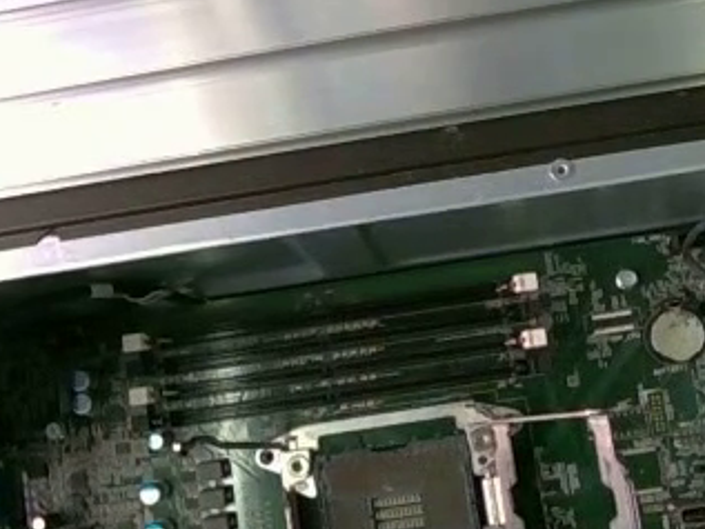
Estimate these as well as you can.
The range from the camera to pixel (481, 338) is 33.2 cm.
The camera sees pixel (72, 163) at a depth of 38.8 cm.
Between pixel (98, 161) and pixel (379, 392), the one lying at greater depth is pixel (98, 161).
